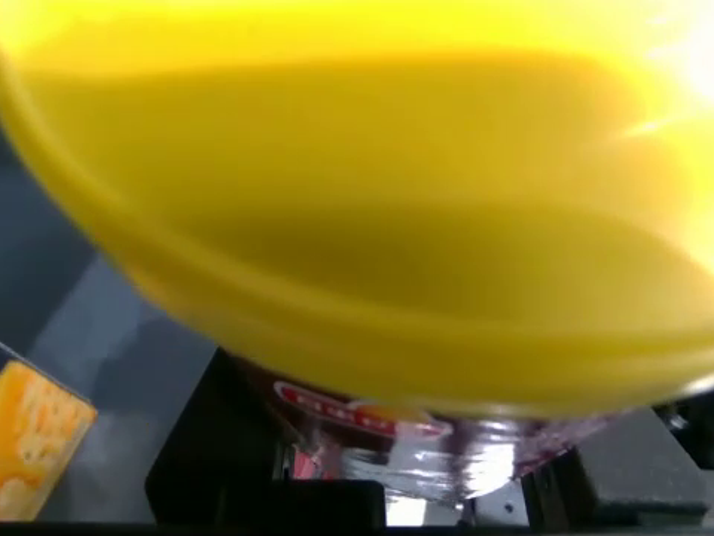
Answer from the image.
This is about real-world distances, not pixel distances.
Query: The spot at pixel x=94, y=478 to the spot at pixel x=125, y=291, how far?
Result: 3.6 in
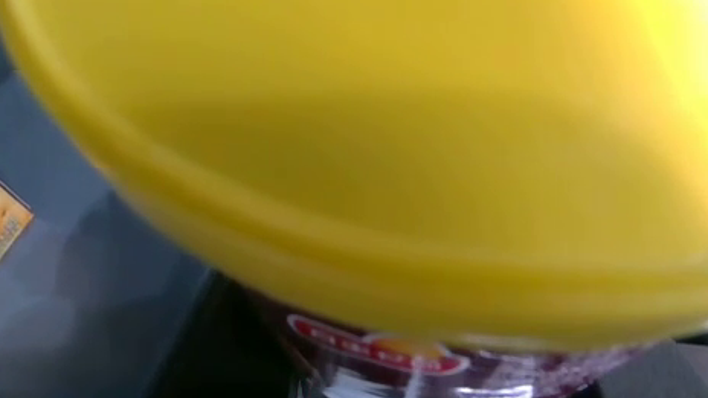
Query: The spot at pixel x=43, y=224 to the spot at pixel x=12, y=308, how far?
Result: 1.3 in
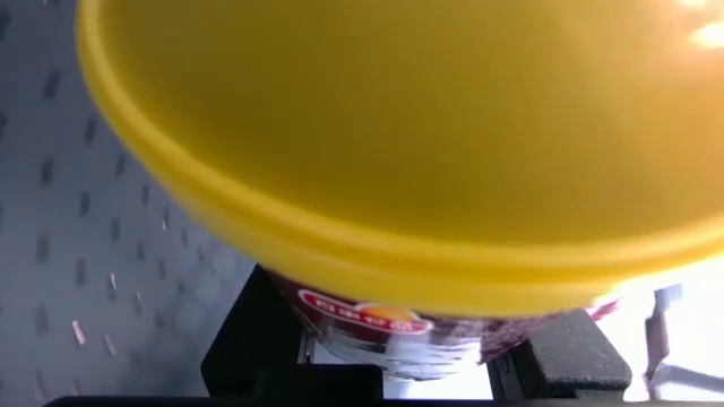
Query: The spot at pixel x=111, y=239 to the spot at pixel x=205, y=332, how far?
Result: 4.9 in
